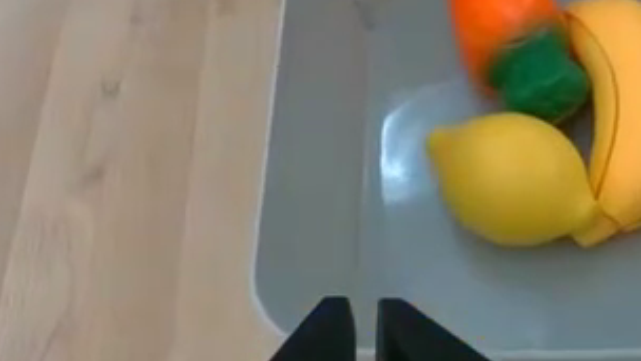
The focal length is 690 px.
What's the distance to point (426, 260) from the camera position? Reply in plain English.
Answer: I'd estimate 252 millimetres.
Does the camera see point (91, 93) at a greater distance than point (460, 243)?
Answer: Yes
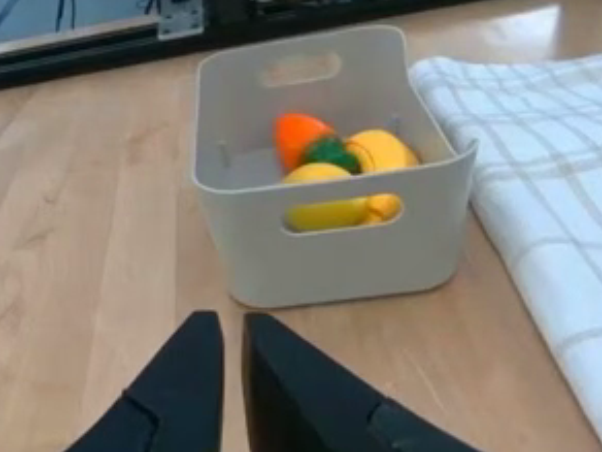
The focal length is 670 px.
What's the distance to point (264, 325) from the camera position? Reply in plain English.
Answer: I'd estimate 101 millimetres.
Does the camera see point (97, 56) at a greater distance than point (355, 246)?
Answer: Yes
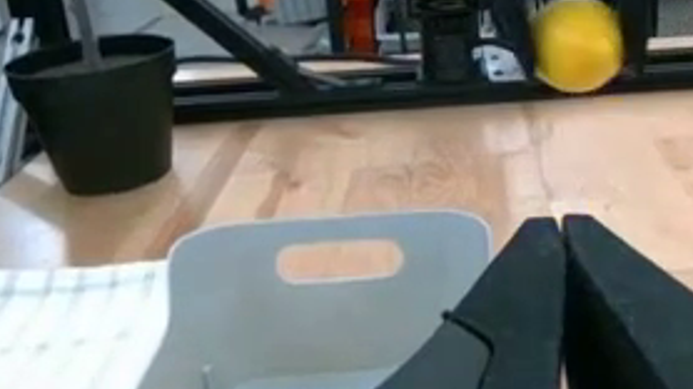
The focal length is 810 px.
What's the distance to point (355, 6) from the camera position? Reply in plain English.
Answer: I'd estimate 2453 millimetres.
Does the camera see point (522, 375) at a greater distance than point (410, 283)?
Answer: No
